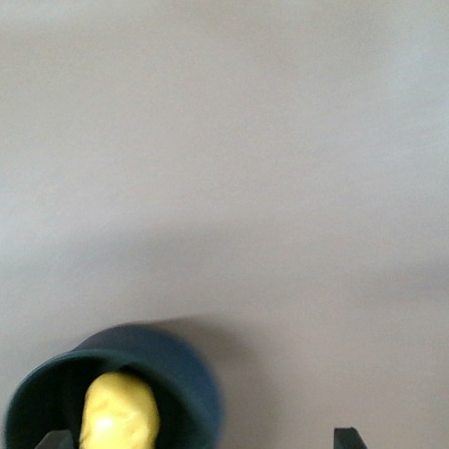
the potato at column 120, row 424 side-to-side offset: left: 0.079 m
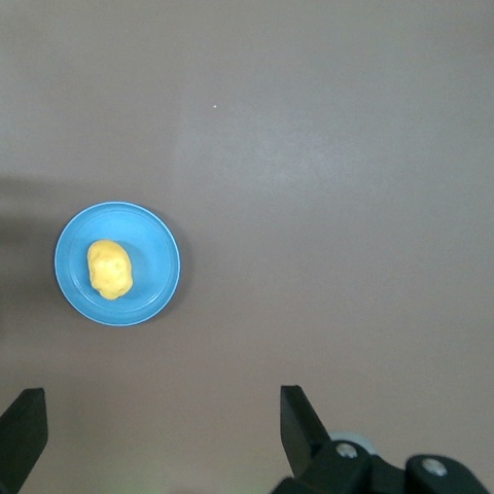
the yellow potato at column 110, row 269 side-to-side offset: left: 0.103 m
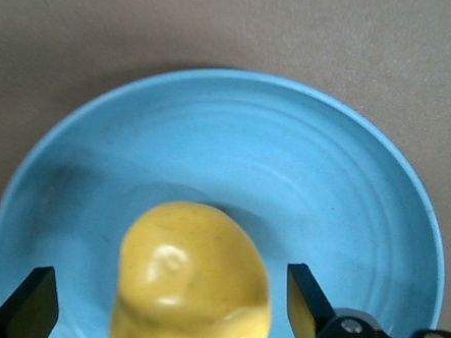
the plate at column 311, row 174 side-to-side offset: right: 0.060 m
